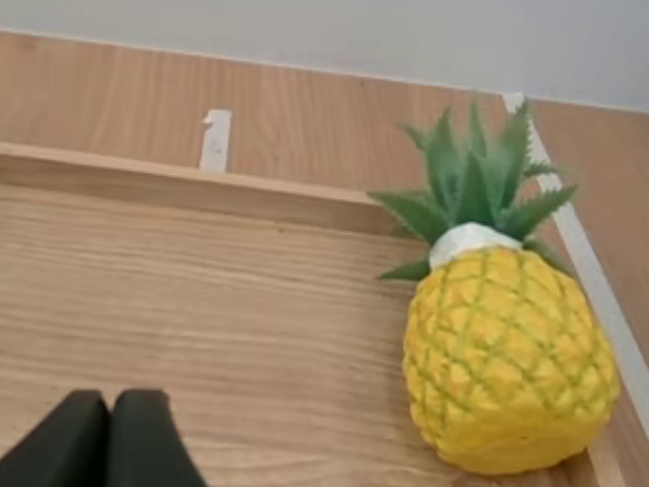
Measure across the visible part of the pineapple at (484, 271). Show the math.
True size ≈ 12.0 cm
Edges: (447, 112), (532, 468)
Apparent size = sqrt((532 - 447)^2 + (468 - 112)^2) = 366 px
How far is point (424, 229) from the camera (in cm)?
28.8
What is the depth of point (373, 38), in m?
0.47
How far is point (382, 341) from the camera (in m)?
0.30
